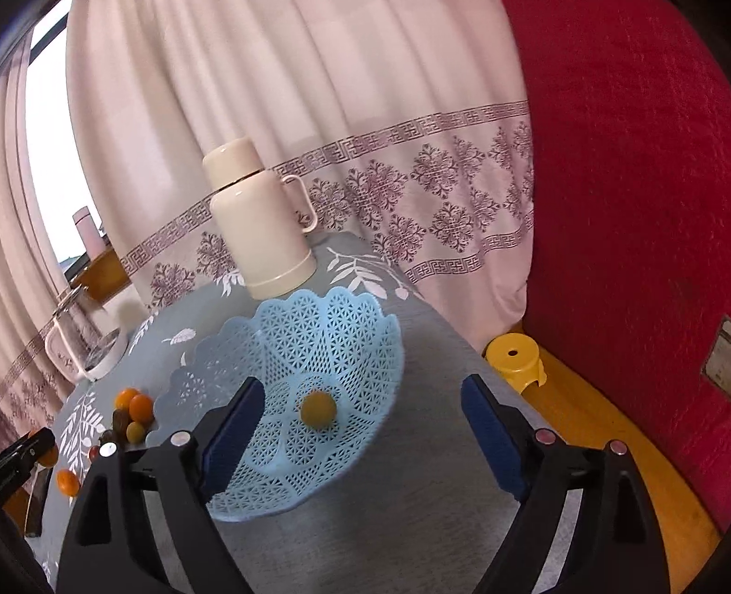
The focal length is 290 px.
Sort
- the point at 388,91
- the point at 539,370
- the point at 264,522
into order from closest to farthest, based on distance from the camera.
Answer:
the point at 264,522, the point at 388,91, the point at 539,370

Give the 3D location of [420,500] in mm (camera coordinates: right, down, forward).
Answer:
(30, 109, 124)

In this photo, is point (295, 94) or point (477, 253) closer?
point (295, 94)

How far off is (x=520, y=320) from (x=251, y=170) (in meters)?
1.09

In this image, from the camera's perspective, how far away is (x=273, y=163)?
573mm

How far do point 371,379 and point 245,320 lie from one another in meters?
0.15

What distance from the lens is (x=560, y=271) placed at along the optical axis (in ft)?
2.66

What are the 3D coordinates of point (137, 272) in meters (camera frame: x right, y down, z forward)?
(-0.550, -0.061, 0.526)

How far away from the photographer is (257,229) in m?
0.38

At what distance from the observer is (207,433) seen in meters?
0.07

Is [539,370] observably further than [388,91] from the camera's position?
Yes

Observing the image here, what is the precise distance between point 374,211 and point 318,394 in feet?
1.67

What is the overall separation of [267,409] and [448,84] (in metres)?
0.82

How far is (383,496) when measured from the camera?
133 mm

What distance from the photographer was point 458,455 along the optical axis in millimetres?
141

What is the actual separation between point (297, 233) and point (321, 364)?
0.24m

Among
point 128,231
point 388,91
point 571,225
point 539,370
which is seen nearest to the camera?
point 128,231

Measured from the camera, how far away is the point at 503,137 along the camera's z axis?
2.199 ft

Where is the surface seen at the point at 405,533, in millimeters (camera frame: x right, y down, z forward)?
(21, 122, 109)

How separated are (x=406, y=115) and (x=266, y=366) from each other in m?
0.65

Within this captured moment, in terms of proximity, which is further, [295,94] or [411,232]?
[411,232]

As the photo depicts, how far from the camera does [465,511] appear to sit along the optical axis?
10.9 centimetres

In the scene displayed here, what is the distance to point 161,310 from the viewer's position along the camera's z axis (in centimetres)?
56.2
